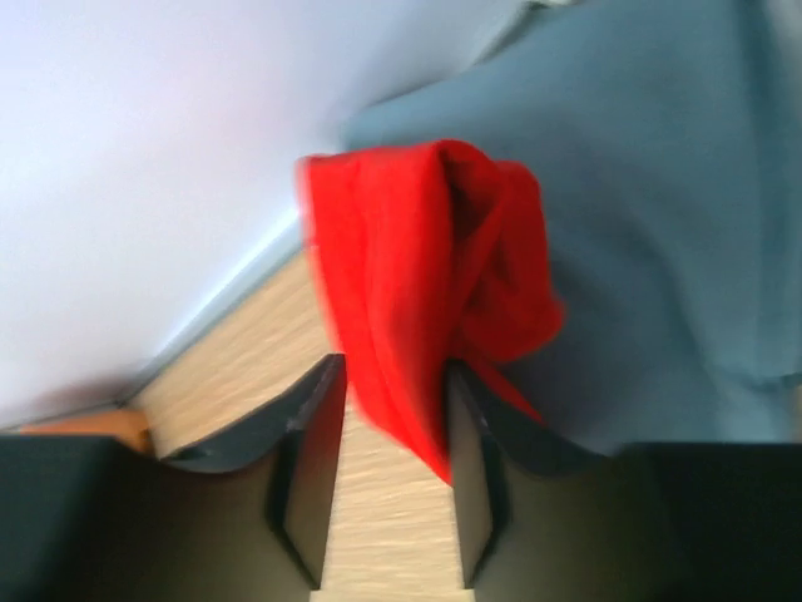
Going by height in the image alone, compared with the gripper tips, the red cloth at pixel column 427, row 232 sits higher.
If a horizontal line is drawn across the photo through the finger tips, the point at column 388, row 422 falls below it.
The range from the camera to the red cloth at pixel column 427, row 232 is 0.133 meters.
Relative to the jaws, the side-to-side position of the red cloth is 0.009 meters right.
